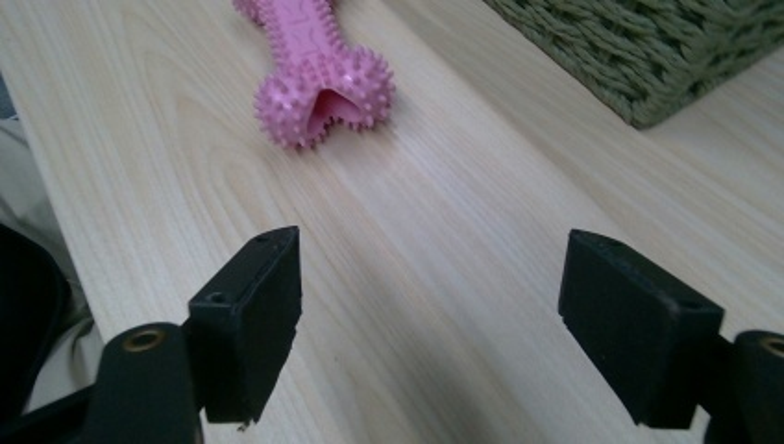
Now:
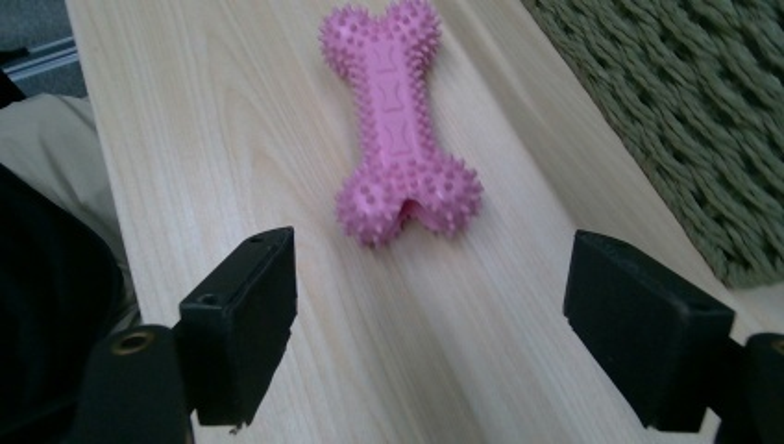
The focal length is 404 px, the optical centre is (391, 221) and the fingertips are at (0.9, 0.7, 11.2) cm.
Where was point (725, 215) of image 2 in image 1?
[615, 54]
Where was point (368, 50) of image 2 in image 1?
out of view
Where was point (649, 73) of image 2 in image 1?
out of view
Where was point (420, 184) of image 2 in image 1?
[331, 71]
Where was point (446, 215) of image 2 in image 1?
[359, 93]
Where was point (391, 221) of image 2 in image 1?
[307, 108]
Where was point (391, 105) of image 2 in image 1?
[297, 18]
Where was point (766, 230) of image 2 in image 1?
[648, 51]
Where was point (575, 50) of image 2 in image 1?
out of view
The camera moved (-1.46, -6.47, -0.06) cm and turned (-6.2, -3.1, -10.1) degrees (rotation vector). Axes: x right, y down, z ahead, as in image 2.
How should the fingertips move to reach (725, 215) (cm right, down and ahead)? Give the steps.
Same point in image 1: (615, 54)
Lens distortion: small
Without the rotation = (615, 54) rotated by (6.2, 3.1, 10.1) degrees = (689, 42)
Shift in y = 42 - 215 = -173 px
Pixels from centre = 42 - 221 = -179 px
Depth = (focal length * move down - pixels from centre * move ahead) / shift = (404 * (-6.47) - (-179) * (-0.06)) / (-173) = (-2613.88 - 10.74) / (-173) = -2624.62 / (-173) = 15.2 cm
Right of the camera ≈ 12.8 cm
Down from the camera ≈ -0.2 cm
From the fingertips = (right, down, depth) - fingertips = (12.8, -0.2, 15.2) - (0.9, 0.7, 11.2) = (11.9, -0.9, 4.0) cm
Between the fingers? no
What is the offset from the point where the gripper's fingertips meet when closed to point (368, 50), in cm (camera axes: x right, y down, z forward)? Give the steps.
Same point in image 1: out of view, so can't triangulate
Depth ≈ 17.8 cm
Right of the camera = (x - centre x) * depth / focal length = (368 - 391) * 17.8 / 404 = -1.0 cm
Down from the camera = (y - centre y) * depth / focal length = (50 - 221) * 17.8 / 404 = -7.5 cm
From the fingertips = (right, down, depth) - fingertips = (-1.0, -7.5, 17.8) - (0.9, 0.7, 11.2) = (-1.9, -8.2, 6.6) cm
Between the fingers? no
